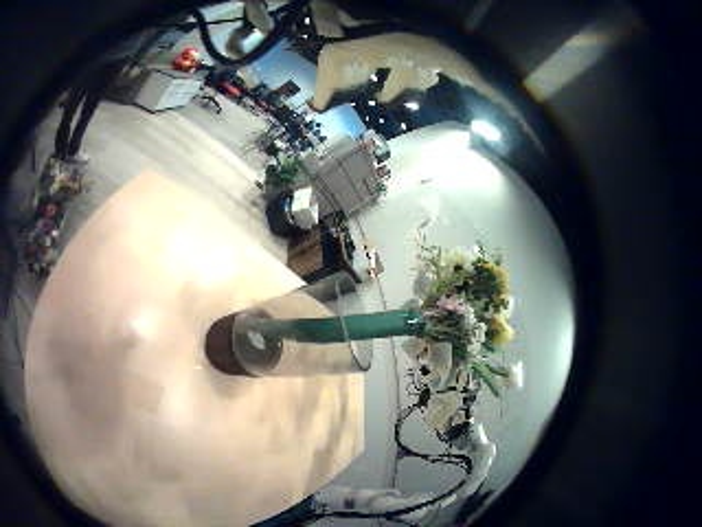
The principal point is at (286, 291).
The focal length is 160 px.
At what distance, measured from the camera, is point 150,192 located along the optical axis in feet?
0.791

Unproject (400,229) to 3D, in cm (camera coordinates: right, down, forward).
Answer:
(128.4, -70.2, 153.5)

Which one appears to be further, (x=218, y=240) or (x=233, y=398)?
(x=218, y=240)

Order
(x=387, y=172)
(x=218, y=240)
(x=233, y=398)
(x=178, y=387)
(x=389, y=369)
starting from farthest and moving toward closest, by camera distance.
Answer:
(x=387, y=172)
(x=389, y=369)
(x=218, y=240)
(x=233, y=398)
(x=178, y=387)

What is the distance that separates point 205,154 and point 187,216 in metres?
1.817

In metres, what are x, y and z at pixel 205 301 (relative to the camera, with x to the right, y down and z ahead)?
(-0.153, 0.019, 0.292)

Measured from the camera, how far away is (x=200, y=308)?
28.1cm

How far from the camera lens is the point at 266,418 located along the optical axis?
0.994 feet

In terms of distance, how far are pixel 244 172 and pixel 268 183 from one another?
0.537m

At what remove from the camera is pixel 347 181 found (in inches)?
66.34

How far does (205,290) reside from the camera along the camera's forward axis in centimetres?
29.9

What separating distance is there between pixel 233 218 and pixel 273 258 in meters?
1.205

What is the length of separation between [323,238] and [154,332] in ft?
5.697

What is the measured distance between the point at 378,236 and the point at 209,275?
196.8 centimetres

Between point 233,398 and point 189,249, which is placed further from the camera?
point 189,249

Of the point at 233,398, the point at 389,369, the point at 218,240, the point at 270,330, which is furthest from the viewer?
the point at 389,369

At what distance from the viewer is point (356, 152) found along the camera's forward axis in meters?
1.384

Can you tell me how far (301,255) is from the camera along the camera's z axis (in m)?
1.797

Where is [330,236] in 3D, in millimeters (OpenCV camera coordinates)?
(476, -600, 1669)

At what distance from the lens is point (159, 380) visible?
0.186 metres

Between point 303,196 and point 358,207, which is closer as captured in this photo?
point 303,196

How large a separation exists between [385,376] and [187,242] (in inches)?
58.32

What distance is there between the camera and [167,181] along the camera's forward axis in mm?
278
